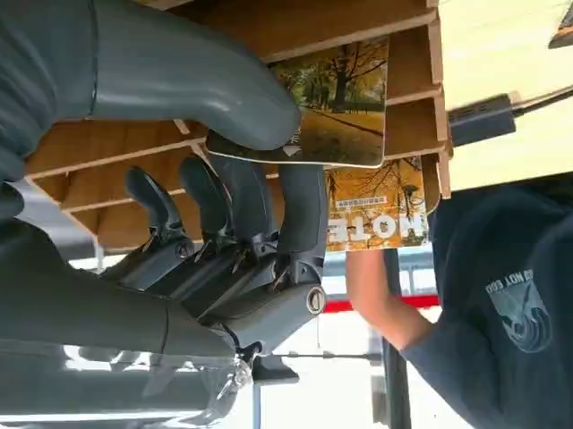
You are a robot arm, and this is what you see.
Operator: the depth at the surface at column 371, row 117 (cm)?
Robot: 11.5 cm
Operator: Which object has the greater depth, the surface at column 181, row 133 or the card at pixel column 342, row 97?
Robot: the surface at column 181, row 133
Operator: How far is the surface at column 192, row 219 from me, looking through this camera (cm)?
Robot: 20.2 cm
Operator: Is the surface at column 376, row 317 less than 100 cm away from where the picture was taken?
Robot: yes
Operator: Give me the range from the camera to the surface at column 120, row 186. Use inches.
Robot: 7.6 in
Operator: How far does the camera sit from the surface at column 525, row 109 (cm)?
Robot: 33.6 cm
